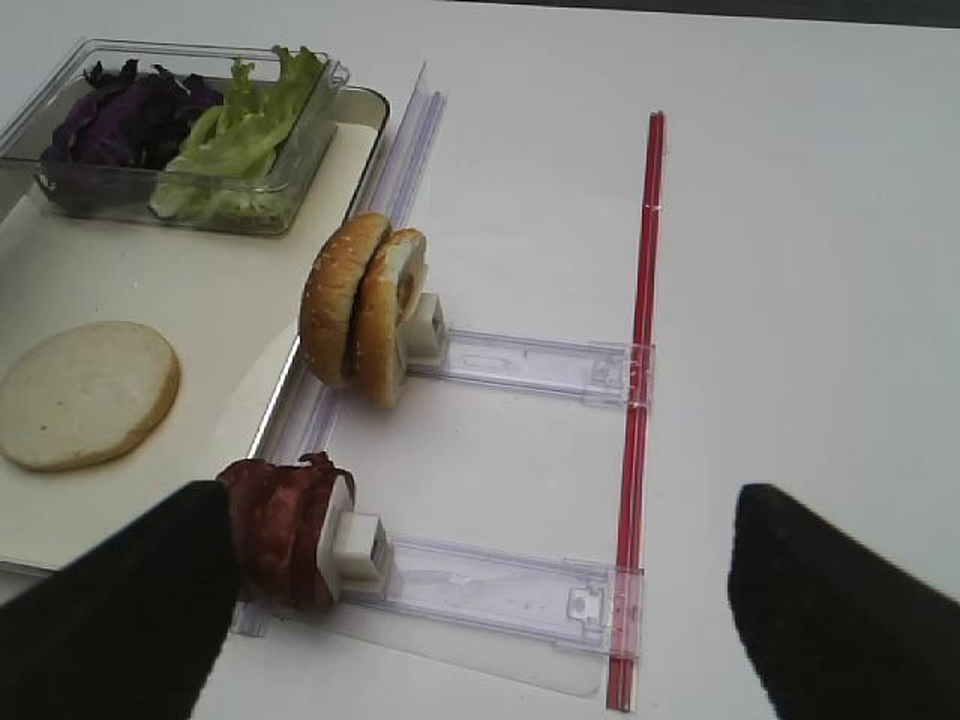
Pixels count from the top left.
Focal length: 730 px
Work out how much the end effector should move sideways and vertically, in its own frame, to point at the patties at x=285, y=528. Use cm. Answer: The sideways and vertical offset from the gripper's axis to the patties at x=285, y=528 is 7.7 cm to the left and 10.2 cm down.
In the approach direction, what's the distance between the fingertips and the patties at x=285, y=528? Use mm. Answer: Still 143 mm.
